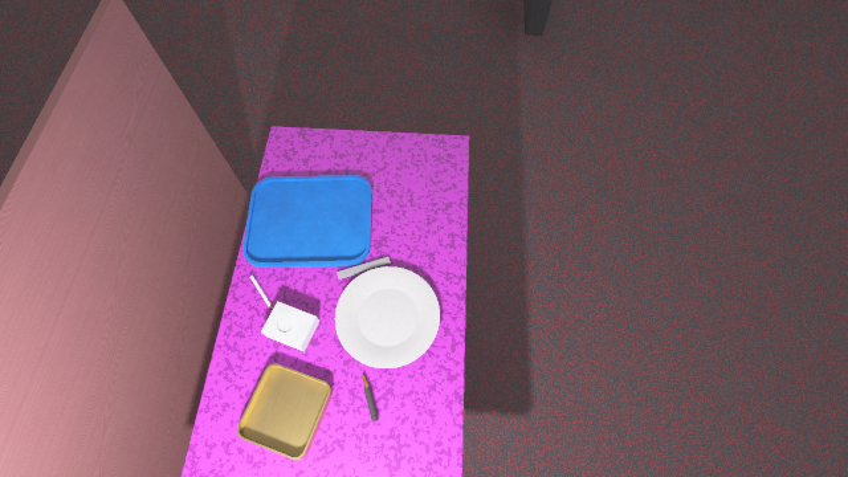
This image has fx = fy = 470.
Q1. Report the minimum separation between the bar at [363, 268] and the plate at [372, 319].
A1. 12 millimeters.

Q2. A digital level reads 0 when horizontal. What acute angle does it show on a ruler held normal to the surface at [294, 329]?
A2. 85 deg.

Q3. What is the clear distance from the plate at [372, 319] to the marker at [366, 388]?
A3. 18 millimeters.

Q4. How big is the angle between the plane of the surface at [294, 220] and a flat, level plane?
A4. 0 deg.

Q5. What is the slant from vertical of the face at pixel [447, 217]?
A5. 90 deg.

